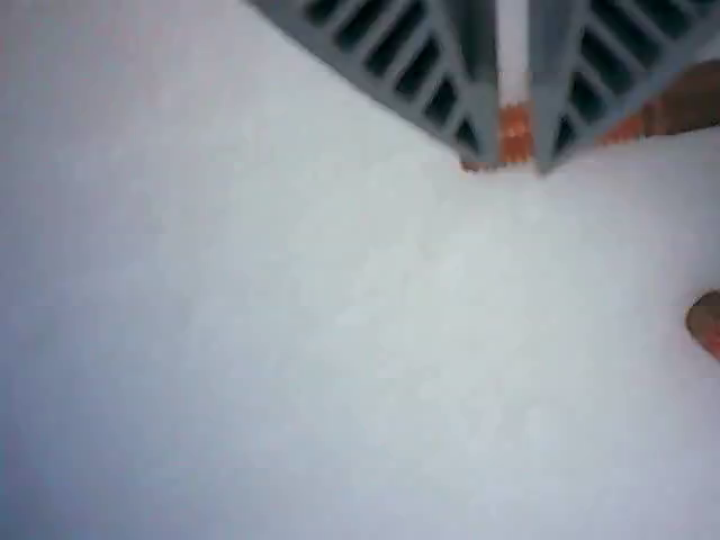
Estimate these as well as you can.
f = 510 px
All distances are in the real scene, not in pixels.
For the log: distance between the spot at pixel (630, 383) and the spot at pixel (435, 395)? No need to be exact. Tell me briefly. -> I'd say 62 millimeters.
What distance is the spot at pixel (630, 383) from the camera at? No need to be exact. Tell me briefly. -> About 163 millimeters from the camera.
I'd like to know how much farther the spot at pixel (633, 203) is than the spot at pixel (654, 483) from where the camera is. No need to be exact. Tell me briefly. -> Something like 41 millimeters.
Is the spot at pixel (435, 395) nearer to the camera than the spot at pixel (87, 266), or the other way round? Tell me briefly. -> The closer one is the spot at pixel (435, 395).
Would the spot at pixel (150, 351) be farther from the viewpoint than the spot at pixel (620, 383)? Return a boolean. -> True
